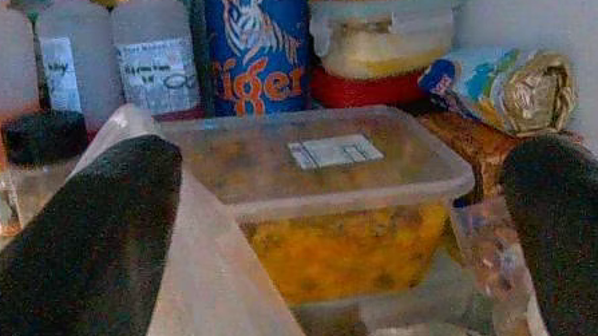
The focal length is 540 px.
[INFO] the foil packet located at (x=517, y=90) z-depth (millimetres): 271
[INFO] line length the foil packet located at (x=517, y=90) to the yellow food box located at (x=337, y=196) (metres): 0.11
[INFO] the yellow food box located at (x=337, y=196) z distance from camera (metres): 0.23
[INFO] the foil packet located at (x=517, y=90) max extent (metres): 0.09
